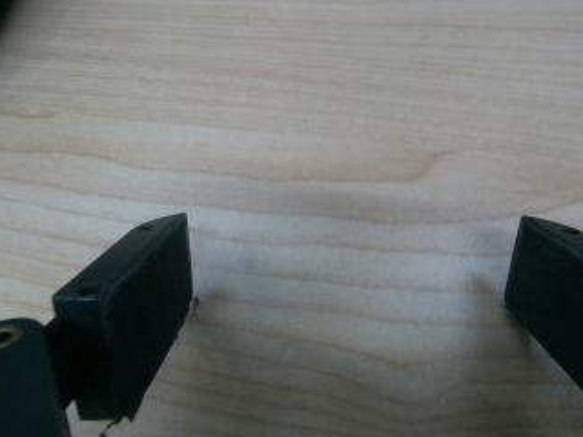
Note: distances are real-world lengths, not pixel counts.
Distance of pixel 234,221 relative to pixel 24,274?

Approx. 2.4 inches.

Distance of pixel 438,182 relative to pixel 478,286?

Approx. 1.3 inches.

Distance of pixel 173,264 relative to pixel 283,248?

Approx. 1.4 inches.

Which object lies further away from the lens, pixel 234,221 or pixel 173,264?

Pixel 234,221.

